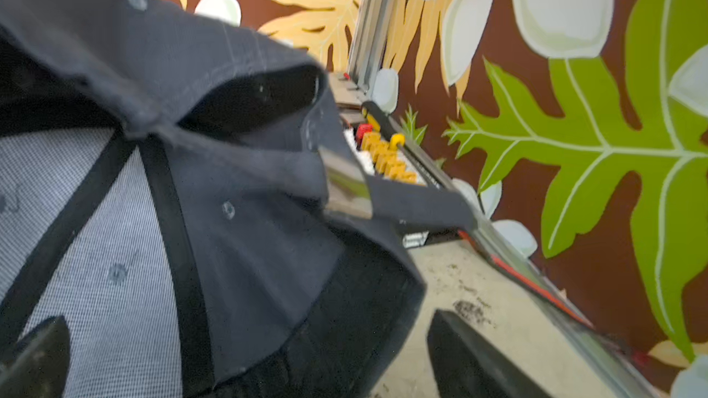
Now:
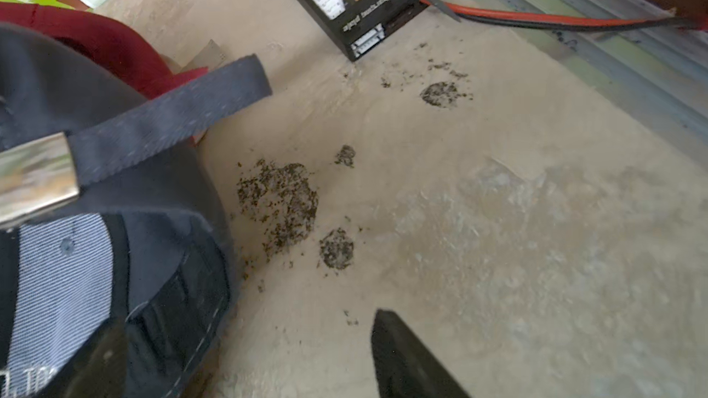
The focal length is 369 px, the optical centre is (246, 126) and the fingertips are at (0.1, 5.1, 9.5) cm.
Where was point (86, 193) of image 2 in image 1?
[366, 220]
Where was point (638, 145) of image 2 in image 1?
out of view
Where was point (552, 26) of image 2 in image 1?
[547, 301]
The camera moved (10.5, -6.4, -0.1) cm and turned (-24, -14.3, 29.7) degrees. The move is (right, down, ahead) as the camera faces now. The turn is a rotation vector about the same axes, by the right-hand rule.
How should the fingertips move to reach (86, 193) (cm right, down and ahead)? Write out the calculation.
Same point in image 1: (366, 220)
Lens distortion: small
Without the rotation = (366, 220) rotated by (24, 14.3, -29.7) degrees = (475, -39)
Shift in x = 475 - 86 = 389 px
Pixels from centre = 475 - 246 = 229 px
Depth = (focal length × move right - pixels from centre × move ahead) / shift = (369 × 10.5 - 229 × (-0.1)) / 389 = (3874.5 - (-22.9)) / 389 = 3897.4 / 389 = 10.0 cm
Right of the camera = (x - centre x) × depth / focal length = (86 - 246) × 10.0 / 369 = -4.3 cm
Down from the camera = (y - centre y) × depth / focal length = (193 - 126) × 10.0 / 369 = 1.8 cm
From the fingertips = (right, down, depth) - fingertips = (-4.3, 1.8, 10.0) - (0.1, 5.1, 9.5) = (-4.4, -3.3, 0.5) cm
Between the fingers? no
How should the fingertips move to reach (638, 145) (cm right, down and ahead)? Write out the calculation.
Same point in image 1: out of view, so can't triangulate
Depth ≈ 15.2 cm
Right of the camera = (x - centre x) × depth / focal length = (638 - 246) × 15.2 / 369 = 16.1 cm
Down from the camera = (y - centre y) × depth / focal length = (145 - 126) × 15.2 / 369 = 0.8 cm
From the fingertips = (right, down, depth) - fingertips = (16.1, 0.8, 15.2) - (0.1, 5.1, 9.5) = (16.0, -4.3, 5.7) cm
Between the fingers? no
